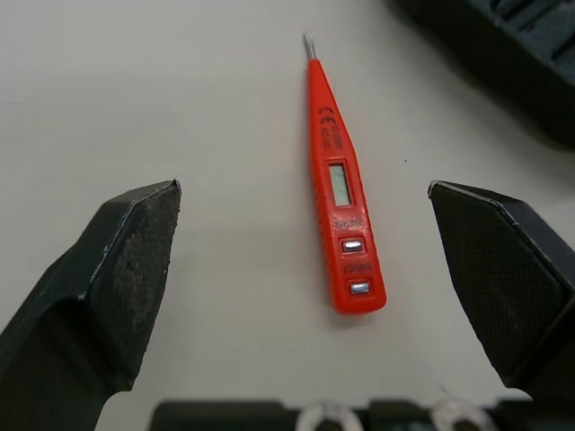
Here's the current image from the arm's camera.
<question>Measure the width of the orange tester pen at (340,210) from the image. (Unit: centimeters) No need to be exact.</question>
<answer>2 cm.</answer>
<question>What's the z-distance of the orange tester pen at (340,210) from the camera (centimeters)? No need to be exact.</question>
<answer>13 cm.</answer>
